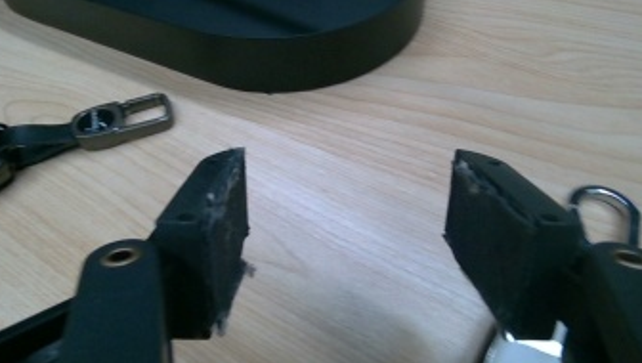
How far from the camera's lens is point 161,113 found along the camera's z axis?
0.621 feet

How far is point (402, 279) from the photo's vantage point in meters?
0.137

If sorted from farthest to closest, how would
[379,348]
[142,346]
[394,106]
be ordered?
[394,106] > [379,348] > [142,346]

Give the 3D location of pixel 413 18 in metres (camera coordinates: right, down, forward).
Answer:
(0.045, -0.080, 0.200)

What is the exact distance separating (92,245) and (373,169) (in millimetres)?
108

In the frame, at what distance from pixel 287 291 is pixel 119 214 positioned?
0.239 ft

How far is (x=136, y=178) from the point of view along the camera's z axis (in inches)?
6.58

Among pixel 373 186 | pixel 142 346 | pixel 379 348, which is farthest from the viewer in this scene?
pixel 373 186

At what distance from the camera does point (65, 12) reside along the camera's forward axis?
21.6 cm

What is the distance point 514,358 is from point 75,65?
0.236m

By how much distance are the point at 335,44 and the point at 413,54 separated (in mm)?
50

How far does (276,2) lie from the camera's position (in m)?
0.237

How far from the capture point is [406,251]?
14.3 cm

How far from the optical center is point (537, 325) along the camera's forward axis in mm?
76

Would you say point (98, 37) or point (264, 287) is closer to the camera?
point (264, 287)

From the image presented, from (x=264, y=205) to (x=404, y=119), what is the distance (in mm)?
71

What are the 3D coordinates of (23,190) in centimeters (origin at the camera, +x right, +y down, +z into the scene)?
(-12.1, 0.4, 16.6)

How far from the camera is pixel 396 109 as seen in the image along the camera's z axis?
0.183m

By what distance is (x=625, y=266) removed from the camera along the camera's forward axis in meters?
0.064

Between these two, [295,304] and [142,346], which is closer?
[142,346]

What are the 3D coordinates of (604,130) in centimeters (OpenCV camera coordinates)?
(11.6, -2.1, 17.0)

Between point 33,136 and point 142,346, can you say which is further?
point 33,136

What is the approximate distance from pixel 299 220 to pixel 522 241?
0.090 m
